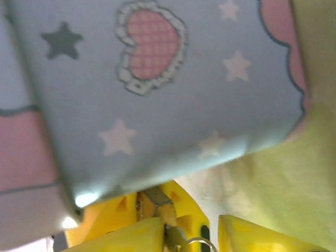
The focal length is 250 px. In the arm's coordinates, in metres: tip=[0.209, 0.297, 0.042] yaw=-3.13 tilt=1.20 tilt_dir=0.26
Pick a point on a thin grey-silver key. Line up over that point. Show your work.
Thin grey-silver key: pixel (171, 236)
Spot straight below the gripper: (259, 201)
Gap right in the picture ~ 0.000 m
Gap up in the picture ~ 0.000 m
Picture right, in the arm's axes = (cos(yaw), sin(yaw)) = (cos(-3.13), sin(-3.13)) = (-1.000, -0.012)
Picture up, in the arm's axes = (-sin(yaw), cos(yaw)) = (0.012, -1.000)
Move = gap right * picture right + gap up * picture up = 0.000 * (-1.000, -0.012) + 0.000 * (0.012, -1.000) = (0.000, 0.000) m
New position = tip + move = (0.209, 0.297) + (0.000, 0.000) = (0.209, 0.297) m
Length of the move = sqrt(0.000**2 + 0.000**2) = 0.000 m
Already lined up (within 0.02 m)? 0.000 < 0.02, so yes
